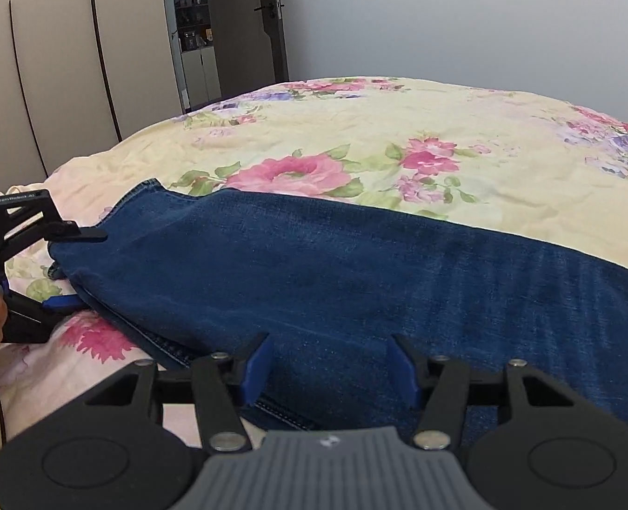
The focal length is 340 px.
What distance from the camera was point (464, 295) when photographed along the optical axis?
204 millimetres

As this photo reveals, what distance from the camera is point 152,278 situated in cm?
25.6

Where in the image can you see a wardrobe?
(56, 62)

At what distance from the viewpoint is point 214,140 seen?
54.7 centimetres

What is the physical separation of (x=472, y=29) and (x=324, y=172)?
174.0cm

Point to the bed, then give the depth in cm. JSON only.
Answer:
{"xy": [429, 132], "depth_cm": 47.8}

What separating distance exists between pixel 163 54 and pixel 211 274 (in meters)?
1.765

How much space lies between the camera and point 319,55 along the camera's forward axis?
209.7 centimetres

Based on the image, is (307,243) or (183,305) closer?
(183,305)

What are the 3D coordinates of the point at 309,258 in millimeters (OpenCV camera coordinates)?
(-3, 3, 247)

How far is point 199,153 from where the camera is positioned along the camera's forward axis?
1.689 feet

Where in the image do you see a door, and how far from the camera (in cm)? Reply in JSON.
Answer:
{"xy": [272, 11], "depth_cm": 184.0}

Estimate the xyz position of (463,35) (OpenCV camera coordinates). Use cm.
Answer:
(79.5, -120.1, 148.4)

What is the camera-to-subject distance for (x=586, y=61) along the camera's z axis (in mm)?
1140

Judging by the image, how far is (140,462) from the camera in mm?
47

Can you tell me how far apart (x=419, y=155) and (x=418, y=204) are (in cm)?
12.8

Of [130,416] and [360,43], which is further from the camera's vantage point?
[360,43]

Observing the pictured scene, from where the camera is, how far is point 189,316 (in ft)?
0.619

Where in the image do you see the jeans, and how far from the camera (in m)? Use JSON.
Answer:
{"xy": [358, 272], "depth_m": 0.220}

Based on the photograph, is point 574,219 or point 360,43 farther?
point 360,43

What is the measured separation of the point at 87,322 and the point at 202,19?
4351mm
